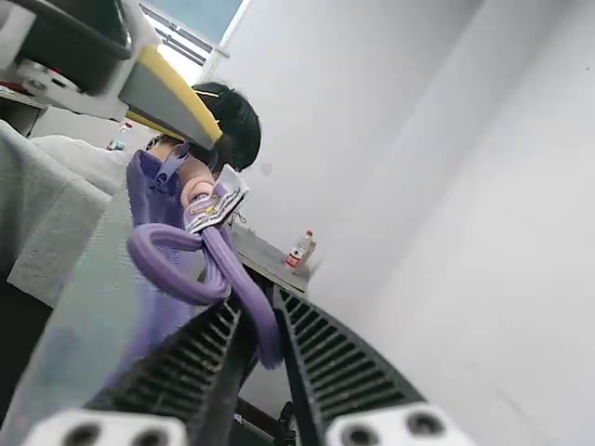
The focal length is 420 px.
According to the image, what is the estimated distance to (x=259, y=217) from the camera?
226.6 centimetres

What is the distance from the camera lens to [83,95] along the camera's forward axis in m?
0.169

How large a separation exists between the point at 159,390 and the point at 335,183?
216.7 centimetres

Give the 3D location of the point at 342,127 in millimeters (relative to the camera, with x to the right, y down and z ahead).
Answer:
(267, -482, 2209)

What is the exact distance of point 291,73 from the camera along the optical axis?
2.224 meters

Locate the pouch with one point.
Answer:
[103, 308]

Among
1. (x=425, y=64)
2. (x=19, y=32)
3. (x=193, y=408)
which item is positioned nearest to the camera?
(x=193, y=408)

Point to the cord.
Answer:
(264, 321)

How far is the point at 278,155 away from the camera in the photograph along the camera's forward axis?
7.379 feet

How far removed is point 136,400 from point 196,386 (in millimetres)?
12

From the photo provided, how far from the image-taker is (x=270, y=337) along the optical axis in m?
0.116

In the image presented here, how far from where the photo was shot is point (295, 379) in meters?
0.097

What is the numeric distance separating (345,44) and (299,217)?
0.932 metres

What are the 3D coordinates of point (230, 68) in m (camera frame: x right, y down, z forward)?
(-0.330, -0.811, 2.262)

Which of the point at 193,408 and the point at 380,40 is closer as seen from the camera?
the point at 193,408

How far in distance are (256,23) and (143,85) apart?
2.272 meters

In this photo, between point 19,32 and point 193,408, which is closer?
point 193,408

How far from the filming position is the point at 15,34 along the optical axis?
138 mm

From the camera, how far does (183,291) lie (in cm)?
11.3
